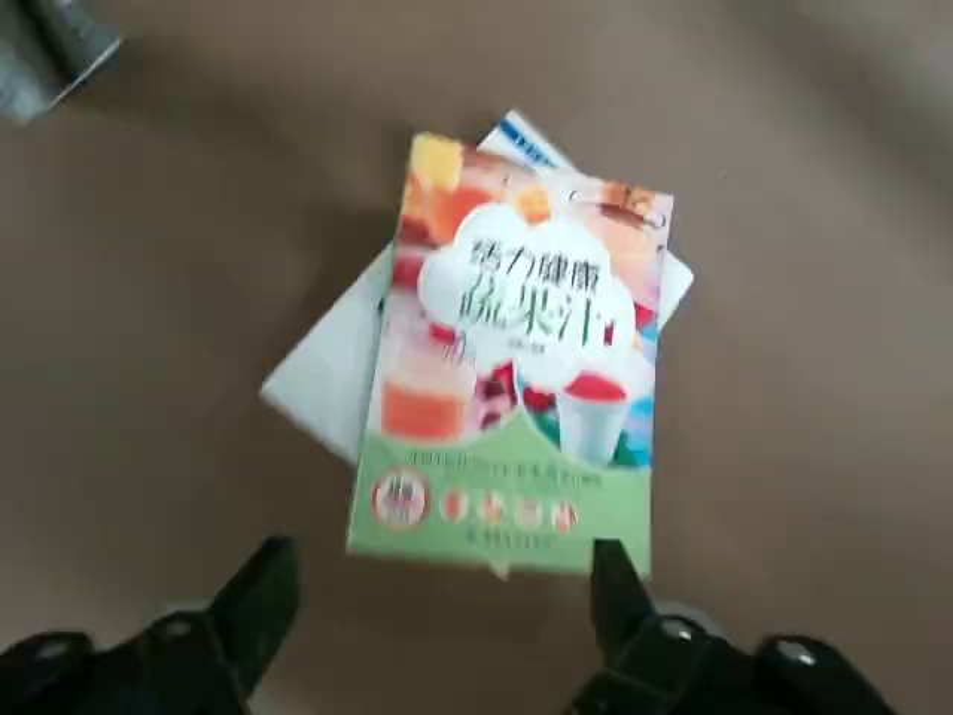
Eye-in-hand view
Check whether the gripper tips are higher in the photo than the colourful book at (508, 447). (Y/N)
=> N.
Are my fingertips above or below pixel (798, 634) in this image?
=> In the image, the fingertips are above pixel (798, 634).
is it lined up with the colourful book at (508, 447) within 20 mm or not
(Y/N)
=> N.
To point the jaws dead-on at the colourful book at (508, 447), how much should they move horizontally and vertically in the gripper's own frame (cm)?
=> Shift 2.2 cm to the right and 2.0 cm down.
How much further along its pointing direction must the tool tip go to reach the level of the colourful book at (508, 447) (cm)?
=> Roughly 18.3 cm ahead of the tips.
